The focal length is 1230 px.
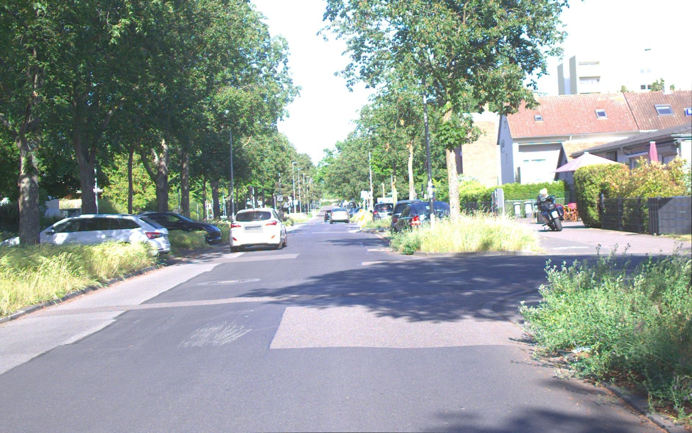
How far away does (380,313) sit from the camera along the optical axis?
16.6 metres

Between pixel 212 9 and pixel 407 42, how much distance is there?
7715mm

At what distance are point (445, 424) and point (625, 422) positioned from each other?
4.03ft

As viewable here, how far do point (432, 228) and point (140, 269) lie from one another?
10203 millimetres

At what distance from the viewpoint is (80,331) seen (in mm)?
15941

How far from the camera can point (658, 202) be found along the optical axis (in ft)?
119

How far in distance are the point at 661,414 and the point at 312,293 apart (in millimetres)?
12162

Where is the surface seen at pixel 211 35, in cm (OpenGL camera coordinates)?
(-370, 486, -3438)

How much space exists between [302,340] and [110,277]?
13767mm

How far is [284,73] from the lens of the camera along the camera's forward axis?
6531cm

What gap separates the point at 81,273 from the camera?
24.1m

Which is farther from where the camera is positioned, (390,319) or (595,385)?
(390,319)

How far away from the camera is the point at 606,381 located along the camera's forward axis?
32.5ft

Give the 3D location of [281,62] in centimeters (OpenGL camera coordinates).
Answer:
(-292, 698, -5832)

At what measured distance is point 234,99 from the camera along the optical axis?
53225 mm

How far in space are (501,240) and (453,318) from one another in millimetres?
15809

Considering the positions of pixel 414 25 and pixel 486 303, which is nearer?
pixel 486 303

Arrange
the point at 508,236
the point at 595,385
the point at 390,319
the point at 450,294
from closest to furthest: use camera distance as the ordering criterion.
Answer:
the point at 595,385 → the point at 390,319 → the point at 450,294 → the point at 508,236

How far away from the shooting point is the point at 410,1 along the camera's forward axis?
1276 inches

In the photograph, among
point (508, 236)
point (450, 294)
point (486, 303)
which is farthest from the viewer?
point (508, 236)

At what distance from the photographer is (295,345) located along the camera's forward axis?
13.2 metres

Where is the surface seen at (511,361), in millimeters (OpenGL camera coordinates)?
(1555, -1378, -11472)
